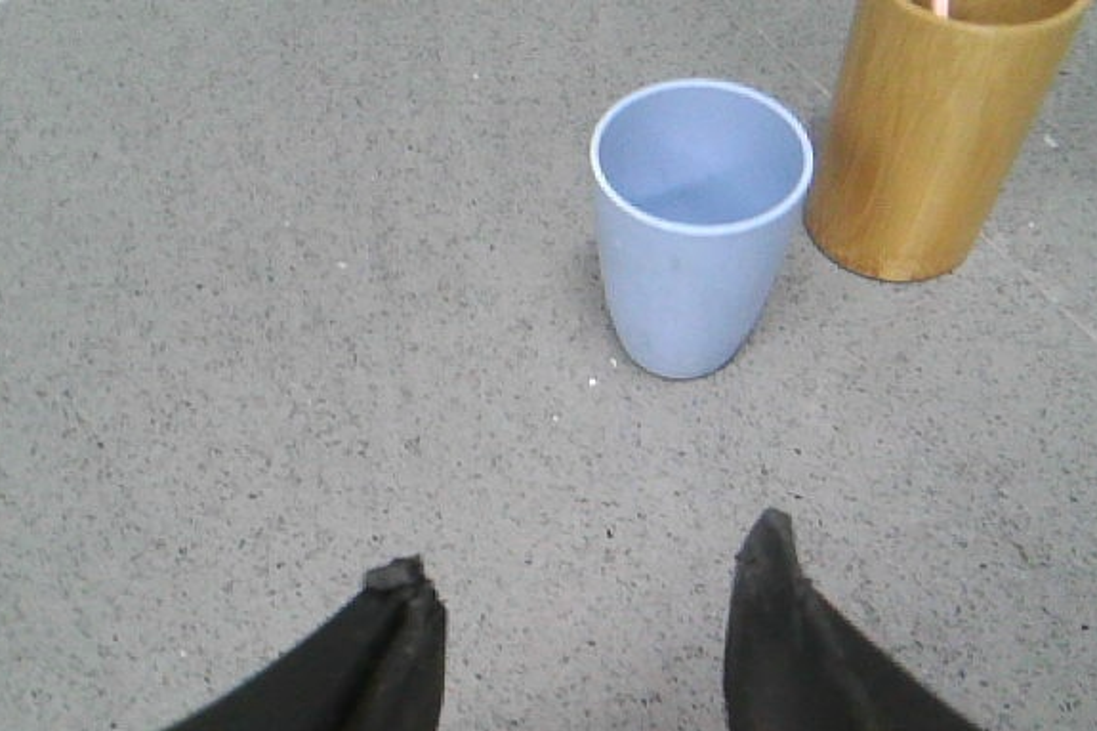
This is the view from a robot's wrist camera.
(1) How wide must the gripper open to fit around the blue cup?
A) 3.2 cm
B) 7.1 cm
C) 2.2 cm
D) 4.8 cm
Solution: B
